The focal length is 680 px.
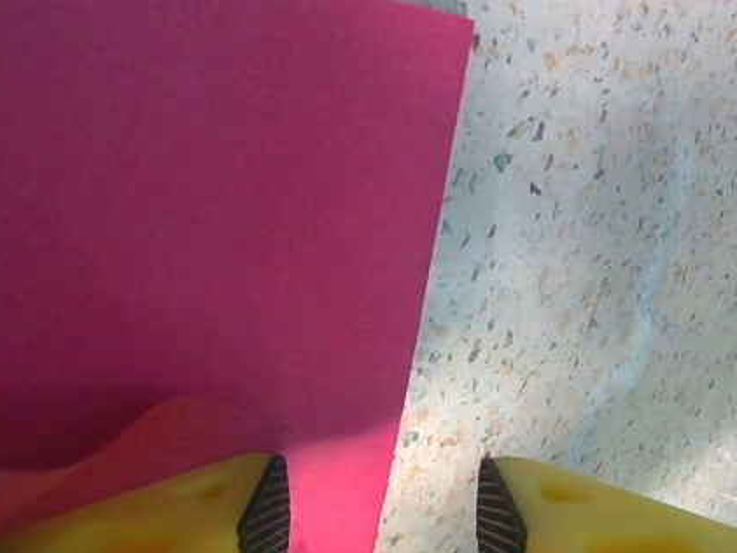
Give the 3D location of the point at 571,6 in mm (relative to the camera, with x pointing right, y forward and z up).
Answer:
(32, 106, 43)

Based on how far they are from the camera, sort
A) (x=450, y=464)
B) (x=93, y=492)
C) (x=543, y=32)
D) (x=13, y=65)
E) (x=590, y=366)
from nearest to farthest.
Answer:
(x=13, y=65) → (x=93, y=492) → (x=543, y=32) → (x=450, y=464) → (x=590, y=366)

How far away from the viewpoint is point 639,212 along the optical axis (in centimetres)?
14.7

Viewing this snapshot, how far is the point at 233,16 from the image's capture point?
67mm

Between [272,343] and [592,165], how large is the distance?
0.243 feet

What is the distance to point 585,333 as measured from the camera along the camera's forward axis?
0.149 m

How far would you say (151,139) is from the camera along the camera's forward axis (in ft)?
0.217

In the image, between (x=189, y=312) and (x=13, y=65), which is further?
(x=189, y=312)

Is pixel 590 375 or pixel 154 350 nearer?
pixel 154 350

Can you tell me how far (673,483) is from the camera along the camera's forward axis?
235 millimetres

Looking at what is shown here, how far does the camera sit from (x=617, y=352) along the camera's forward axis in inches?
6.49

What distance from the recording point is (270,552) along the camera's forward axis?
0.289ft

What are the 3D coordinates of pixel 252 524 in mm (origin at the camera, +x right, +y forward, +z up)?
(-13, 76, -27)

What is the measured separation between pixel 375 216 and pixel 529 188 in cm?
3.7

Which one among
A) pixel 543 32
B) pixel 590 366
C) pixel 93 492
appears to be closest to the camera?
pixel 93 492

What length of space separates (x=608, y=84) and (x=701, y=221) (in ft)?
0.232

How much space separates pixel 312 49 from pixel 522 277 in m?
0.064

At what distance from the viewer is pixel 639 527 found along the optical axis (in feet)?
0.229

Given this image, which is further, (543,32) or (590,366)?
(590,366)

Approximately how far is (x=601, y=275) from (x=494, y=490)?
7.5cm

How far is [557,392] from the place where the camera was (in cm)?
15.0

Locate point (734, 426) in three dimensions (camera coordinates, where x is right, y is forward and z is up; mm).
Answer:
(144, 268, -59)

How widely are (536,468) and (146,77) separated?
6.3cm
